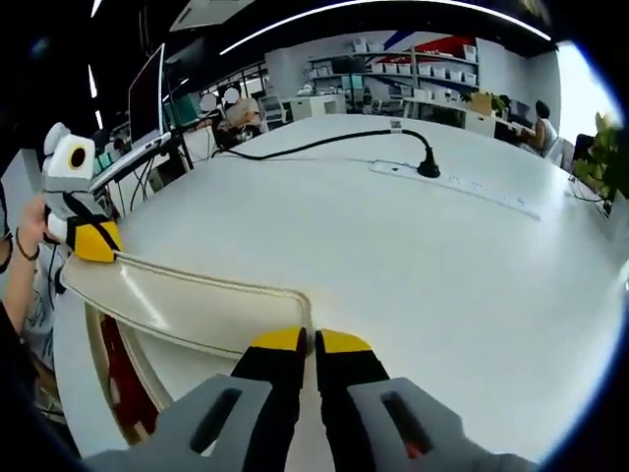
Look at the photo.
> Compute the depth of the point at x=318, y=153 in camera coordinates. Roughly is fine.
0.38 meters
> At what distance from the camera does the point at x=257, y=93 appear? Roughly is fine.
4.42 meters
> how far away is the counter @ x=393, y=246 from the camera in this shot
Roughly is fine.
0.17 meters
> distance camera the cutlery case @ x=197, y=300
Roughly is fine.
0.13 meters
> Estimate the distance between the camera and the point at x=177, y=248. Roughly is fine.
0.21 meters
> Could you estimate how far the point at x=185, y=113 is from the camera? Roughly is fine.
1.19 meters
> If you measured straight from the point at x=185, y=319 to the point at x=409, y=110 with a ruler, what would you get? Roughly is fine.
2.99 meters
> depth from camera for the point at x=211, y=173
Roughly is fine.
0.40 meters
